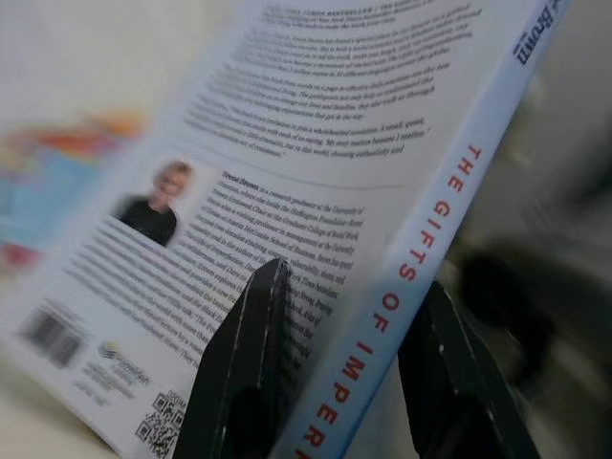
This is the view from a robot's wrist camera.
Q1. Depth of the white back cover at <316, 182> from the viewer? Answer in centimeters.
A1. 11.6

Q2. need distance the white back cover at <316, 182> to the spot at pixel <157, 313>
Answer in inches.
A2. 2.4

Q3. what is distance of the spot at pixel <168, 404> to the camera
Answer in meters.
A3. 0.102

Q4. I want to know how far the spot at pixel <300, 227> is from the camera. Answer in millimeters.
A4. 111

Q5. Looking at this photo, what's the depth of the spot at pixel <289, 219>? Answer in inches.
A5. 4.5

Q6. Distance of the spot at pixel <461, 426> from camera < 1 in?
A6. no

